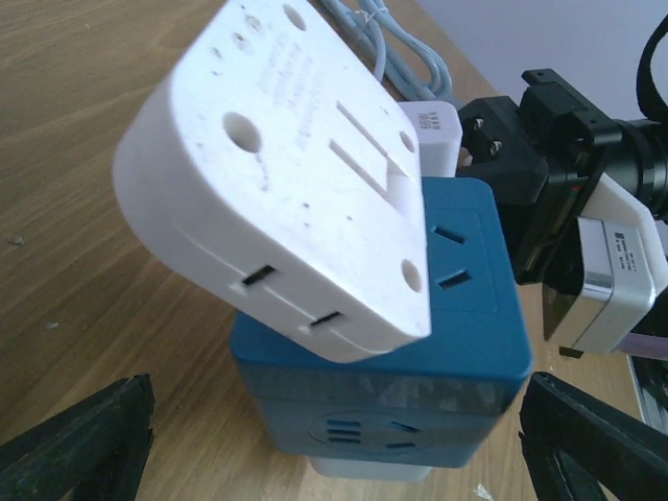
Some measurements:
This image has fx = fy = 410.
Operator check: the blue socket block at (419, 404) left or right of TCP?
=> Right.
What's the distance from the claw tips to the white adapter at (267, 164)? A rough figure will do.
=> Approx. 0.06 meters.
